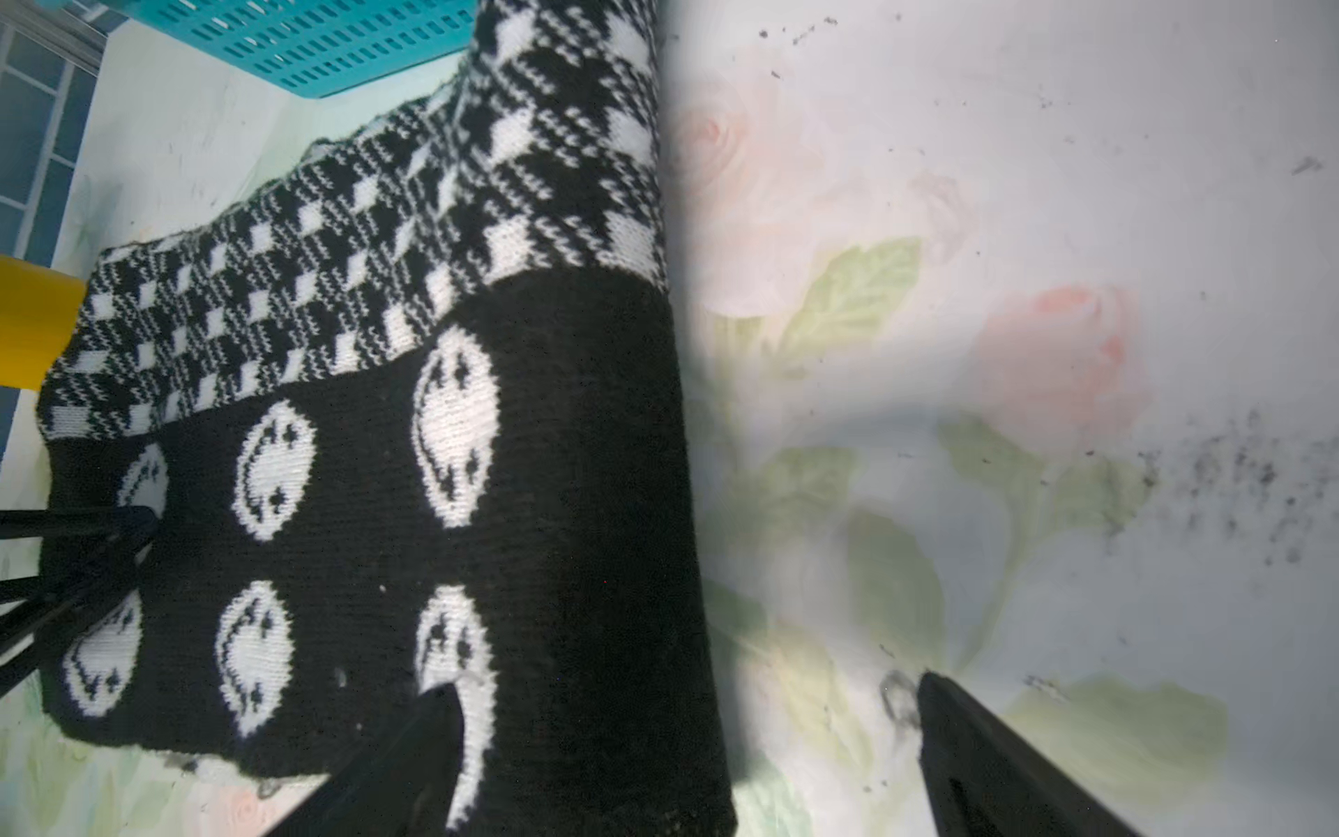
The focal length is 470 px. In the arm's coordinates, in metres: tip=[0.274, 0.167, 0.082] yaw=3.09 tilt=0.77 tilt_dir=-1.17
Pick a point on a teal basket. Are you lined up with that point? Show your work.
Teal basket: at (318, 47)
Going straight down, the gripper lands at: (753, 631)
Offset right in the picture ≈ -0.230 m
Offset up in the picture ≈ 0.280 m
Picture right, in the arm's axes = (cos(yaw), sin(yaw)) = (cos(3.09), sin(3.09)) = (-0.999, 0.052)
Picture up, in the arm's axes = (-sin(yaw), cos(yaw)) = (-0.052, -0.999)
Move = offset right * picture right + offset up * picture up = -0.230 * (-0.999, 0.052) + 0.280 * (-0.052, -0.999) = (0.215, -0.292) m
New position = tip + move = (0.274, 0.167) + (0.215, -0.292) = (0.489, -0.125) m
Distance to move = sqrt(0.215^2 + (-0.292)^2) = 0.363 m
Lined up (within 0.02 m)? 0.363 >= 0.02, so no
